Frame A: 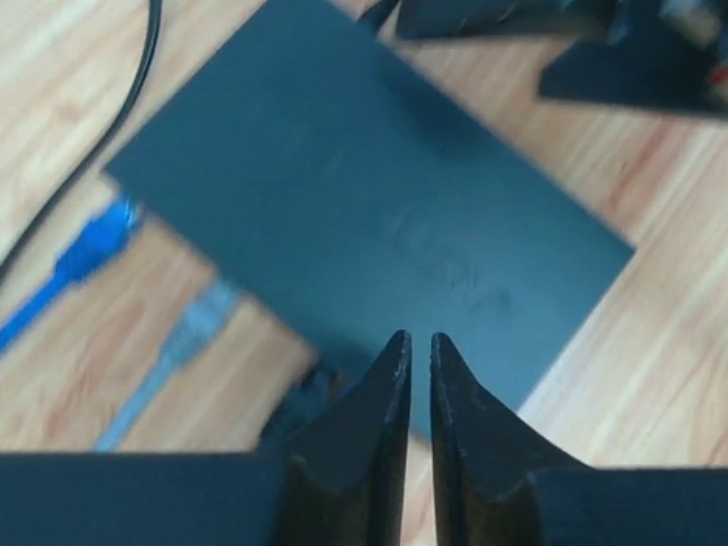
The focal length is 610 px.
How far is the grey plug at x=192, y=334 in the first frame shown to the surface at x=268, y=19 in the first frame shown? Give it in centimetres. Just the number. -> 11.2
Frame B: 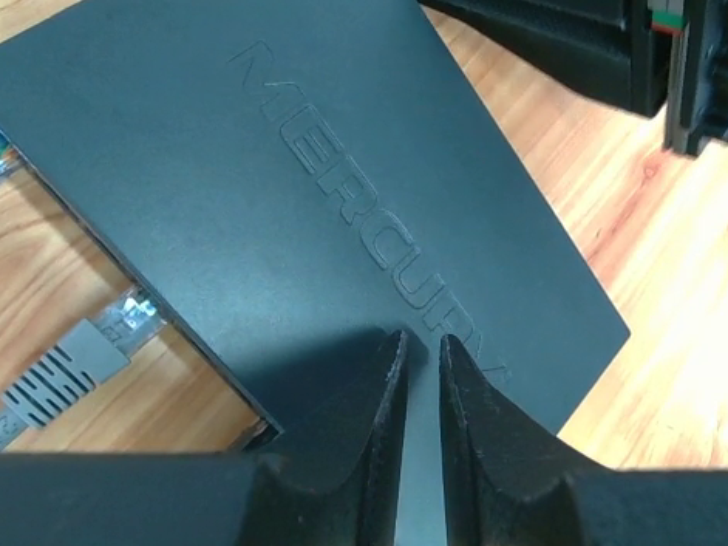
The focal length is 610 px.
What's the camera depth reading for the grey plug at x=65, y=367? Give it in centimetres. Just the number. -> 13.0
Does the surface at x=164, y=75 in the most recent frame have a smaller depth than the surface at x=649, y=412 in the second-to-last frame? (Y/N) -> Y
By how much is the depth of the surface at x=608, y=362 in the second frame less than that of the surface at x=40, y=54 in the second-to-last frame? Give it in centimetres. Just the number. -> 5.3
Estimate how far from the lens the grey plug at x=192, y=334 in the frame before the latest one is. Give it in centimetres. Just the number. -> 20.8
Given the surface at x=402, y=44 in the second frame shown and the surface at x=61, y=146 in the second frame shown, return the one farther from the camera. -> surface at x=402, y=44 in the second frame shown
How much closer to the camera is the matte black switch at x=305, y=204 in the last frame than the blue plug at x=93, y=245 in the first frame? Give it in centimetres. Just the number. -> 6.8
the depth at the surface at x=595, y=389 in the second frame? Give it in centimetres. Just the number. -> 21.4
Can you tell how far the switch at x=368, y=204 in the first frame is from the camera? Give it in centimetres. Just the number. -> 20.7
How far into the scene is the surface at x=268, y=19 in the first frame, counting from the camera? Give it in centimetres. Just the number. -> 21.4
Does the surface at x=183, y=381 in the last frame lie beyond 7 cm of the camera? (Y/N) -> Y
